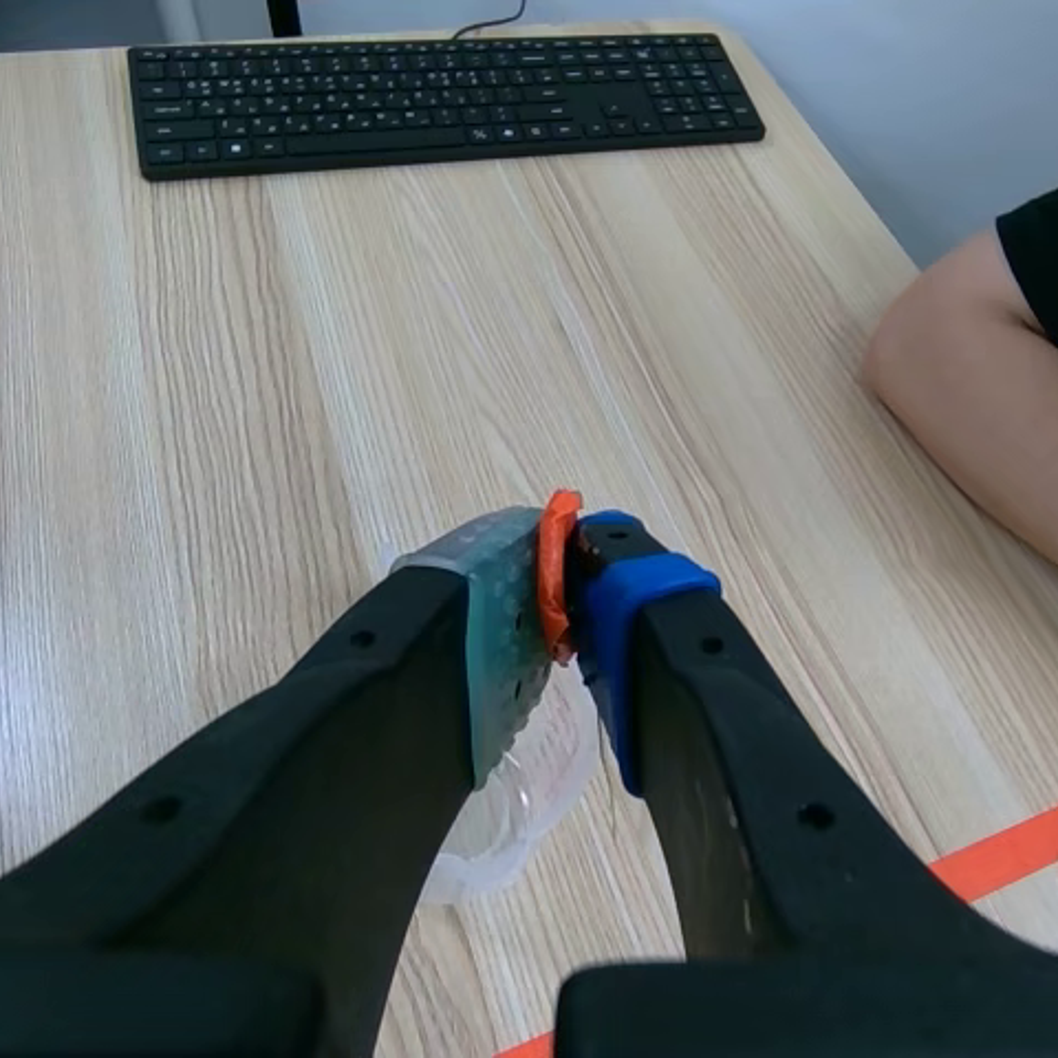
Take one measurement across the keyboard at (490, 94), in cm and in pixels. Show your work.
True size ≈ 40.4 cm
Edges: (136, 115), (739, 80)
Apparent size = √((739 − 136)² + (115 − 80)²) = 604 px
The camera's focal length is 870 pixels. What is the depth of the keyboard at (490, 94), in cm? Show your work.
Depth = focal length × true size ÷ apparent size = 870 × 40.4 ÷ 604 = 58.2 cm
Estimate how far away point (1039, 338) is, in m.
0.42
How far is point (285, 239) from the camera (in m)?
0.50
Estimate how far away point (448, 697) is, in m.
0.10
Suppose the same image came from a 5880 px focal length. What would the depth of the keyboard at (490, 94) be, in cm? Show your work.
Depth = focal length × true size ÷ apparent size = 5880 × 40.4 ÷ 604 = 393.3 cm
